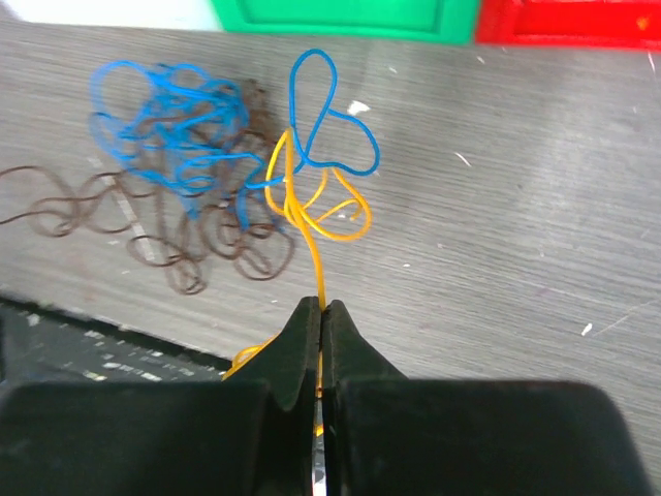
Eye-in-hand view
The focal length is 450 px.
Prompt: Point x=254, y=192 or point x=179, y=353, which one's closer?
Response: point x=254, y=192

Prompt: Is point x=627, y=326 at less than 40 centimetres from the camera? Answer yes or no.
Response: Yes.

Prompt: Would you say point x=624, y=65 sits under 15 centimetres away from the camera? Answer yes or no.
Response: No.

